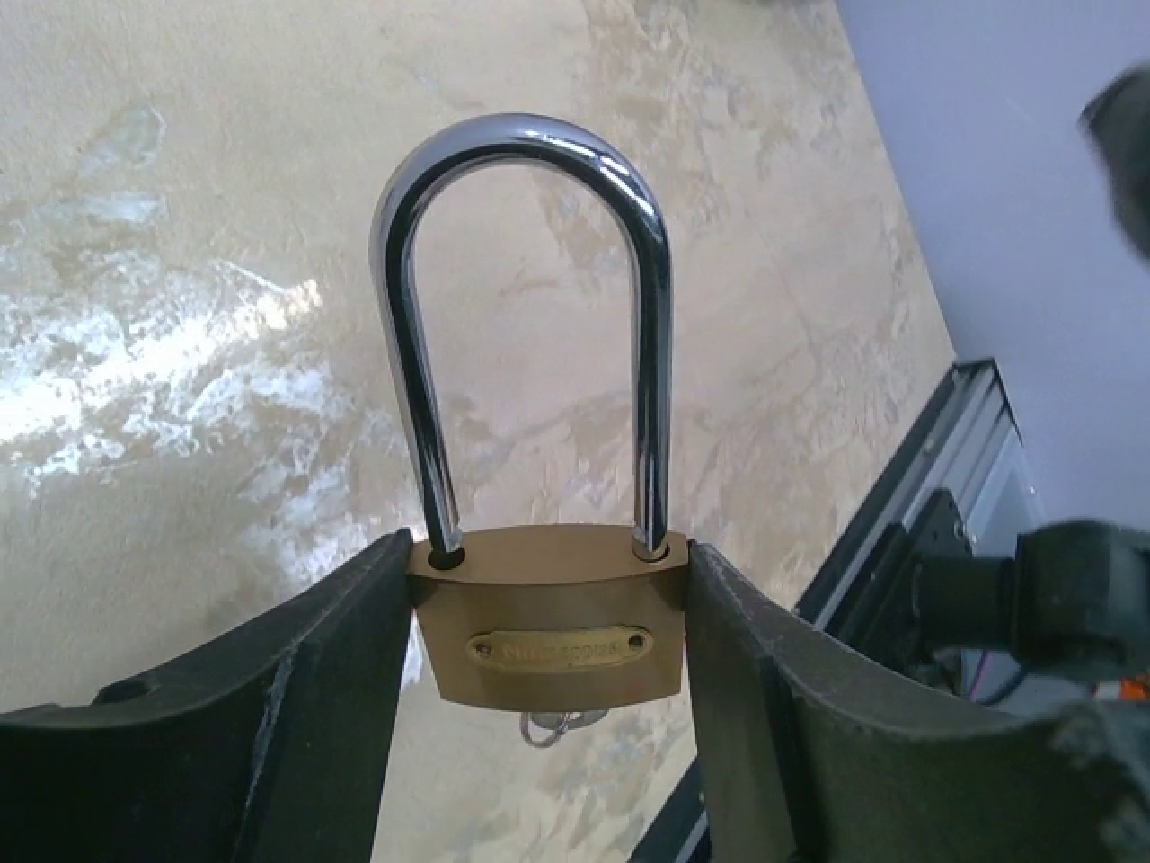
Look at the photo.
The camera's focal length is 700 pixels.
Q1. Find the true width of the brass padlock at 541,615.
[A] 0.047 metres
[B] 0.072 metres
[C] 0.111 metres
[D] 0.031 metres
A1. [A]

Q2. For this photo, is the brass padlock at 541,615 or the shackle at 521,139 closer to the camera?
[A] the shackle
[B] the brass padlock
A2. [A]

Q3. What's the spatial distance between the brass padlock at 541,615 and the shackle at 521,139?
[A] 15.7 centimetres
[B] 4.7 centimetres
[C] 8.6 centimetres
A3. [C]

